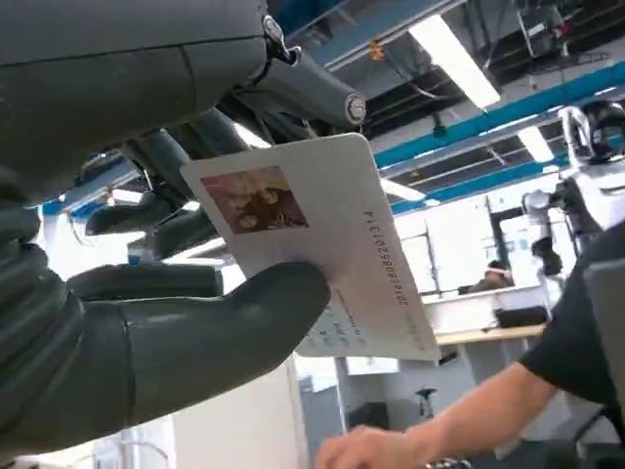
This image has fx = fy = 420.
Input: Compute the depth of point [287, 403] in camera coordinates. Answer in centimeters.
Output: 58.1 cm.
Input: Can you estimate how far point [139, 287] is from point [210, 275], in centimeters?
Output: 11.9 cm.
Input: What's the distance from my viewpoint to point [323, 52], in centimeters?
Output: 261.3 cm.
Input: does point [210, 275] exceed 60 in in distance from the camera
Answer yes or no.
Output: No.
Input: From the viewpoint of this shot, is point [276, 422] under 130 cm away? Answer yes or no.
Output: Yes.
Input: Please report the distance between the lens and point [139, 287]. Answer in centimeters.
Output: 61.3 cm.
